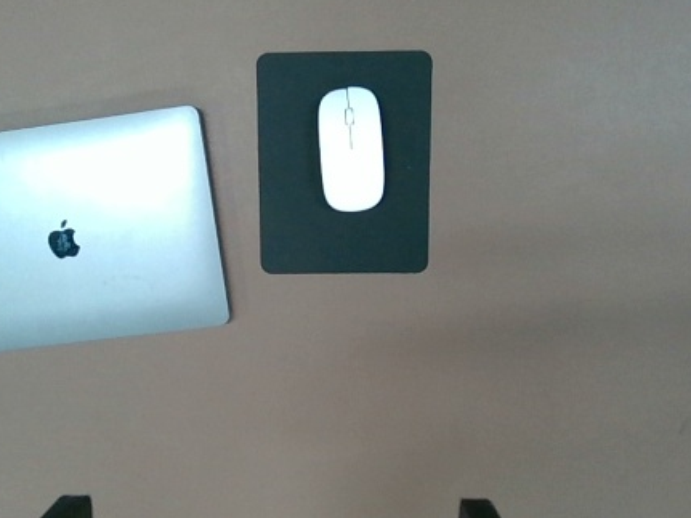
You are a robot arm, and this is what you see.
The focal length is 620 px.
- In the real world, how wide is the mouse near column 350, row 111? Report lengths in cm. Format: JSON
- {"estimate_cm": 5.8}
- Measure the mouse near column 350, row 111 for me, longest side. Report lengths in cm. Format: JSON
- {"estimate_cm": 11.4}
- Can you estimate how far the mouse near column 350, row 111 is from the silver laptop near column 72, row 231? Report lengths in cm. Format: JSON
- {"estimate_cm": 29.1}
- please estimate depth for the mouse near column 350, row 111
Report lengths in cm. Format: JSON
- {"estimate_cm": 56.8}
- What depth would a depth sensor at the camera report for the silver laptop near column 72, row 231? Report lengths in cm. Format: JSON
- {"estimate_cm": 60.4}
